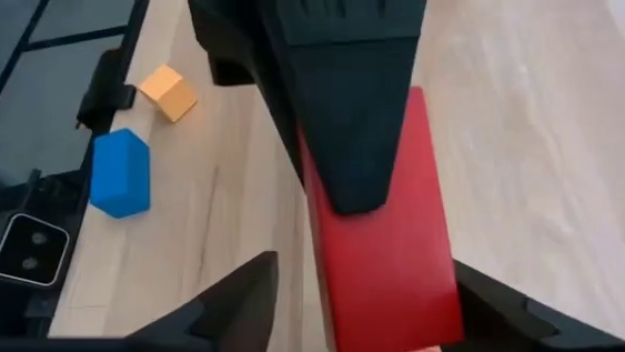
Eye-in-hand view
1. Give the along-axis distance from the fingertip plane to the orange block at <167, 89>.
Close to 21.3cm.
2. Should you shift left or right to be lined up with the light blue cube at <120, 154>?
For the light blue cube at <120, 154>, it's left.
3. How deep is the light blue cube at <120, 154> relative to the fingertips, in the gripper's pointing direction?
Something like 16.6cm.
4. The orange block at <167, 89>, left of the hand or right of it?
Looks like left.
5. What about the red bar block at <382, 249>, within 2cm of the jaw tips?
No.
